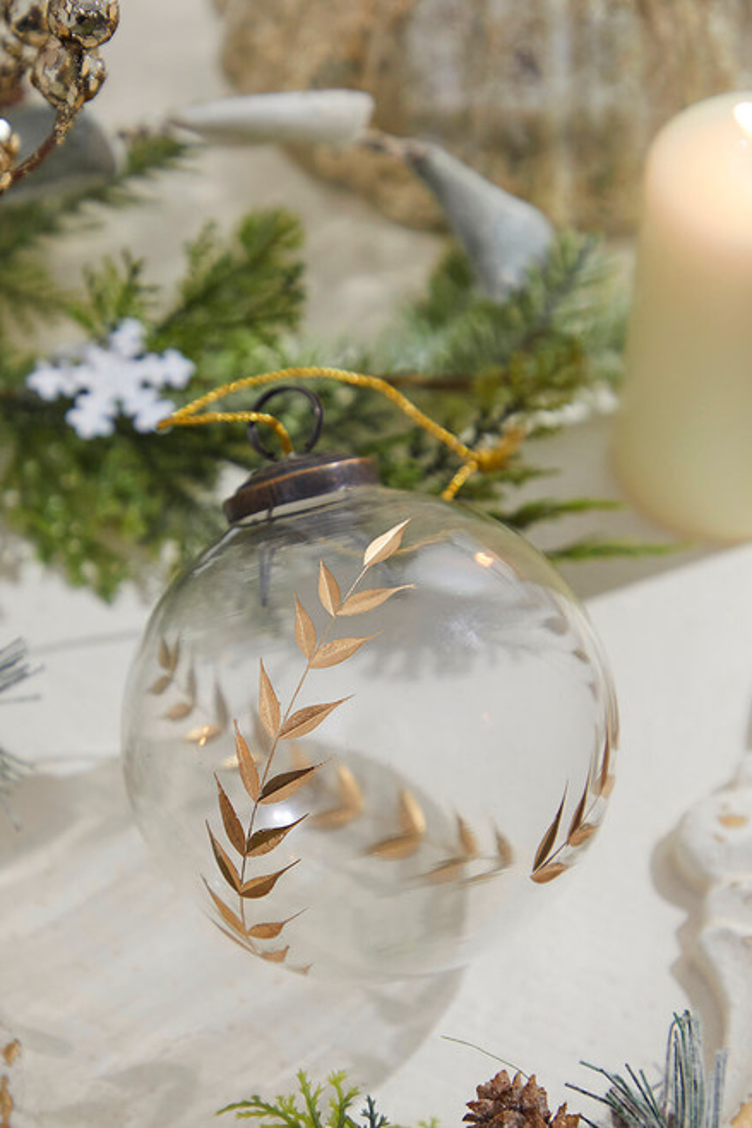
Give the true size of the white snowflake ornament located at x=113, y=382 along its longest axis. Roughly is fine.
41 mm
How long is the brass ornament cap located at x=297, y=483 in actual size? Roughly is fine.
31 mm
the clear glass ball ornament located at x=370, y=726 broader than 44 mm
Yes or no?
yes
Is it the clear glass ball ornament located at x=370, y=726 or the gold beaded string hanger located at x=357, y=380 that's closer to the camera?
the clear glass ball ornament
